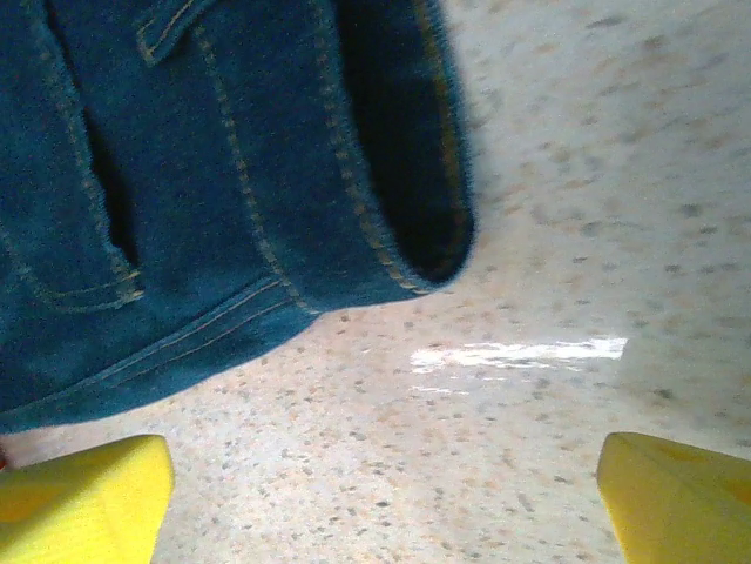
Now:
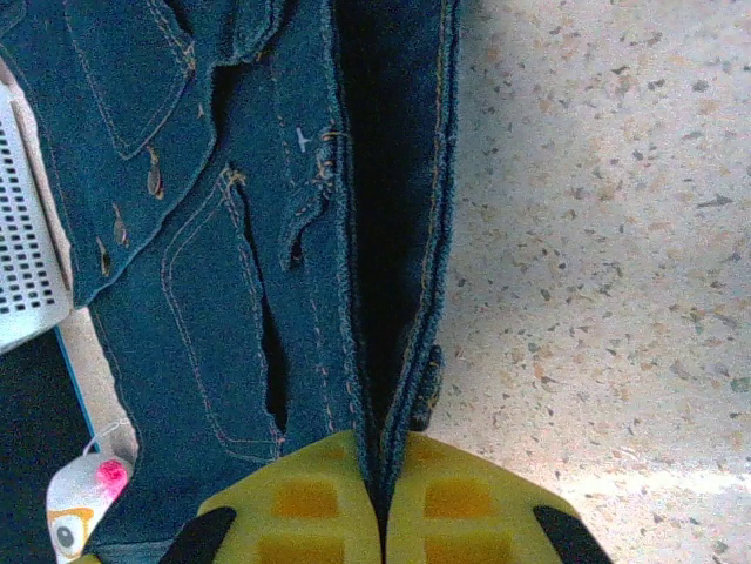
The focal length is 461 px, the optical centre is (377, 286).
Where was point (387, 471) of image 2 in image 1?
on the gripper
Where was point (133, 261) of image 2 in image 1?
out of view
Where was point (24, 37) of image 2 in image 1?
out of view
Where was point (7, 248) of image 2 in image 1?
out of view
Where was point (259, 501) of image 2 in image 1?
on the gripper
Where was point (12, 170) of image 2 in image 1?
out of view
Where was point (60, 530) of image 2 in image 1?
out of view
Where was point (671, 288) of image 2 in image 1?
[547, 123]
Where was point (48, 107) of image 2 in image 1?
out of view
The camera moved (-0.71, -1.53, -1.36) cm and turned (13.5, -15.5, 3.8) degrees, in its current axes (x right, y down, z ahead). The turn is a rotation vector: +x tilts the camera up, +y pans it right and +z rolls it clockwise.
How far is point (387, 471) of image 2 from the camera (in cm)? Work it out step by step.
In image 1: it moves with the camera, so can't triangulate
Depth ≈ 7.3 cm
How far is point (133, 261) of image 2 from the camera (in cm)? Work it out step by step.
In image 1: out of view, so can't triangulate
Depth ≈ 31.3 cm
